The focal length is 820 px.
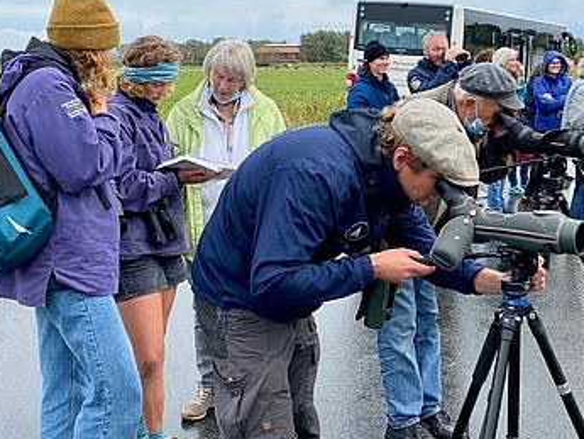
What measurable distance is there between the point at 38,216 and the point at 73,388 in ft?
2.67

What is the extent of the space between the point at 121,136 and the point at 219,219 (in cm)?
103

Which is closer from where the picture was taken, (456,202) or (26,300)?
(456,202)

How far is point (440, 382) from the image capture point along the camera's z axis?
4459 mm

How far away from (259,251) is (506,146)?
83.8 inches

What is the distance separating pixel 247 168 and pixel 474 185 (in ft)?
2.11

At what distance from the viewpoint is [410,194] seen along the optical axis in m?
2.30

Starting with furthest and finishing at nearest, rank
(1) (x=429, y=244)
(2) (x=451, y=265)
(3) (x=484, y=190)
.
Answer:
(3) (x=484, y=190), (1) (x=429, y=244), (2) (x=451, y=265)

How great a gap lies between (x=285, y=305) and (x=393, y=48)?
16635mm

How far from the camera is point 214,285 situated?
8.26ft

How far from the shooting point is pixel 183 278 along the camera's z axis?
3820 mm

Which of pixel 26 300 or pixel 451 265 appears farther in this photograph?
pixel 26 300

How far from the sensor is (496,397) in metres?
2.46

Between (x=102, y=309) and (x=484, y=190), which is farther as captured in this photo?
(x=484, y=190)

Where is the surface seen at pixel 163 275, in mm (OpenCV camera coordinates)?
(-552, 244, 3679)

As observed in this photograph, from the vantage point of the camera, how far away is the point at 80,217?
2.97 meters

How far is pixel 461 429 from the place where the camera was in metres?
2.75

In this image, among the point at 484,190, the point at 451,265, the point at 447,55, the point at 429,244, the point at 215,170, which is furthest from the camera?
the point at 484,190

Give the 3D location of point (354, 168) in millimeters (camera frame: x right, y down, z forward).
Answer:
(173, -140, 2259)

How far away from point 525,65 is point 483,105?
2062 centimetres

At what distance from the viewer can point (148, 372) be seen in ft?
11.9

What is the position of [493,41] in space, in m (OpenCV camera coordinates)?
(4.84, -4.29, 19.38)

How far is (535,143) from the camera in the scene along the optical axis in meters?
3.84
